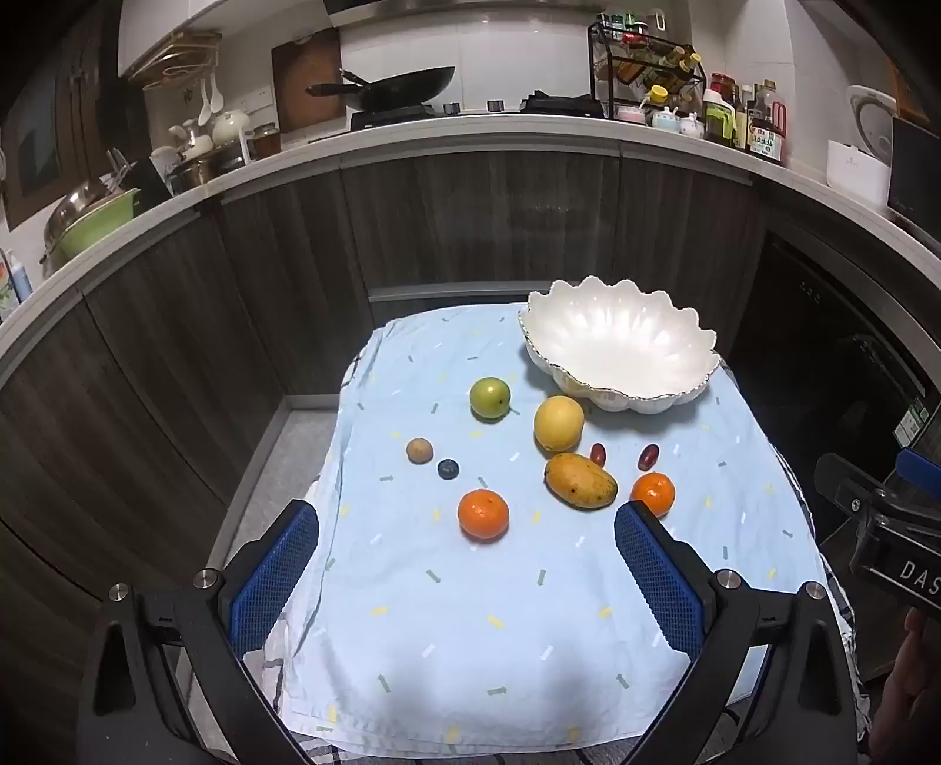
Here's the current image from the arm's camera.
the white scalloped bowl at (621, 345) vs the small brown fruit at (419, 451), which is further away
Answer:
The white scalloped bowl.
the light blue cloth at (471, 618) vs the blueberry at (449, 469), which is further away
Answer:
The blueberry.
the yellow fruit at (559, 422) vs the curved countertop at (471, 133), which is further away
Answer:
The curved countertop.
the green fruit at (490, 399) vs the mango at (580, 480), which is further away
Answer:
The green fruit.
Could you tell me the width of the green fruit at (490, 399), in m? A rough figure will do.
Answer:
Approx. 0.05 m.
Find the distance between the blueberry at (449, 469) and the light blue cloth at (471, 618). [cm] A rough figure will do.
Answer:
Approx. 15 cm.
